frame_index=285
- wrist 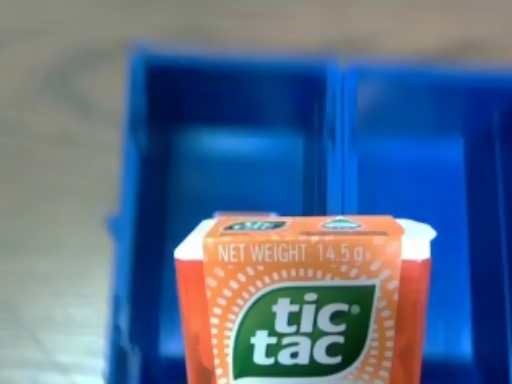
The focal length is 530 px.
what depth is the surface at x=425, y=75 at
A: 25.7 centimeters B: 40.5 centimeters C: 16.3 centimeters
A: 25.7 centimeters
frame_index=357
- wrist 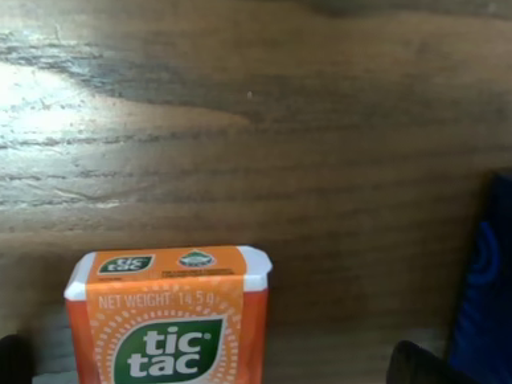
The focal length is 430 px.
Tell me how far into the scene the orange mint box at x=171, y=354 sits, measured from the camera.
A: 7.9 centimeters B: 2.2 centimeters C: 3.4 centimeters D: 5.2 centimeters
A: 7.9 centimeters
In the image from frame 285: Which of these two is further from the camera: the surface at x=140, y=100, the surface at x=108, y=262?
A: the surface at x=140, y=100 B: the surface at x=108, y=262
B: the surface at x=108, y=262
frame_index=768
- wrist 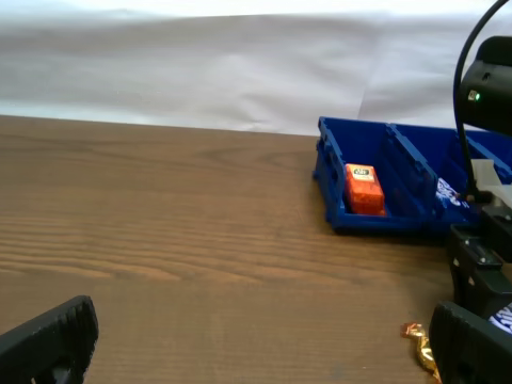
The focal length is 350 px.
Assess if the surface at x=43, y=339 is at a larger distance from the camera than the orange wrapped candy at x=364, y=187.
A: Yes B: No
B: No
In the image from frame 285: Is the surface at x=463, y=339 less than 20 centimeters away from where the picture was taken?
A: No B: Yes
A: No
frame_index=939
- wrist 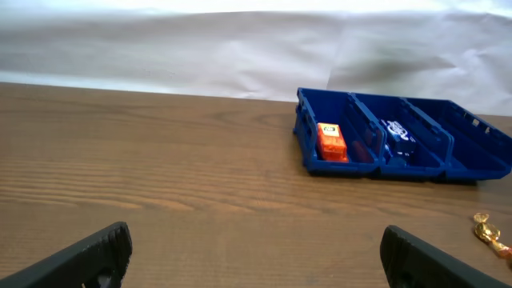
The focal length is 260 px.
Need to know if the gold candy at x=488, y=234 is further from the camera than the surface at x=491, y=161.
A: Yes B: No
B: No
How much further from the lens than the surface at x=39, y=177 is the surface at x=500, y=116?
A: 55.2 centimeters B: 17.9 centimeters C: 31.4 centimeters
C: 31.4 centimeters
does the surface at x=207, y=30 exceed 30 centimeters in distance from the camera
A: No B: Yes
B: Yes
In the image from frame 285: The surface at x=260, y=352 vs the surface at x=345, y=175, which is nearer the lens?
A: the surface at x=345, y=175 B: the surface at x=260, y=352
B: the surface at x=260, y=352
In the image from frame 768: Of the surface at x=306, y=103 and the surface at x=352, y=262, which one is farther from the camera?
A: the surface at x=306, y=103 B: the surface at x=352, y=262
A: the surface at x=306, y=103
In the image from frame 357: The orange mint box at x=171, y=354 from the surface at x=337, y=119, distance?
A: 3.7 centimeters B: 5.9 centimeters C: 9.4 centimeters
B: 5.9 centimeters
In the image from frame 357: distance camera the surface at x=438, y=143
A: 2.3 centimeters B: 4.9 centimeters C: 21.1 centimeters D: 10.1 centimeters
D: 10.1 centimeters
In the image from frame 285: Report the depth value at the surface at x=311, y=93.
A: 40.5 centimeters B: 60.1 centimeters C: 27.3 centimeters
C: 27.3 centimeters
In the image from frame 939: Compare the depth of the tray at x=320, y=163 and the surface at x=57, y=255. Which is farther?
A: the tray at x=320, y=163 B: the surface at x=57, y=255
A: the tray at x=320, y=163
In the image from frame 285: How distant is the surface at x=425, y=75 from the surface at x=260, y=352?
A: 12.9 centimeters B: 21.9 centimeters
B: 21.9 centimeters
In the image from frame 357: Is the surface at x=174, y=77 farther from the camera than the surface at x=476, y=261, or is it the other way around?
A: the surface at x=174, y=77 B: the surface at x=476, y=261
B: the surface at x=476, y=261
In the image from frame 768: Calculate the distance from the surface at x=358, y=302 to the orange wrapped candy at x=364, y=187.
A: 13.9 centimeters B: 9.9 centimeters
A: 13.9 centimeters
